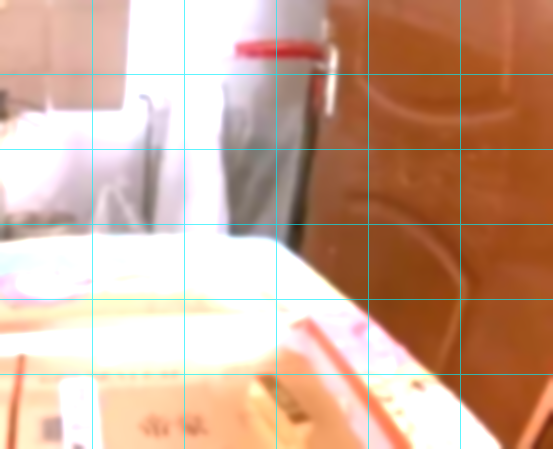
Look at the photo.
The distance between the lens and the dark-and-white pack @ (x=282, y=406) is 1 foot.
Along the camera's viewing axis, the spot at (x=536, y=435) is 2 feet out.
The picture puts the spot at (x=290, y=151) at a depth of 5 feet.
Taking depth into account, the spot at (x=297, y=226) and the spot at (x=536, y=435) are 3 feet apart.
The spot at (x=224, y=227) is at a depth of 5 feet.
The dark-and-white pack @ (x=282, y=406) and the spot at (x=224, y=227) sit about 4 feet from each other.
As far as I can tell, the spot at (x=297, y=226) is 5 feet from the camera.
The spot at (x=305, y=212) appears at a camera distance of 5 feet.
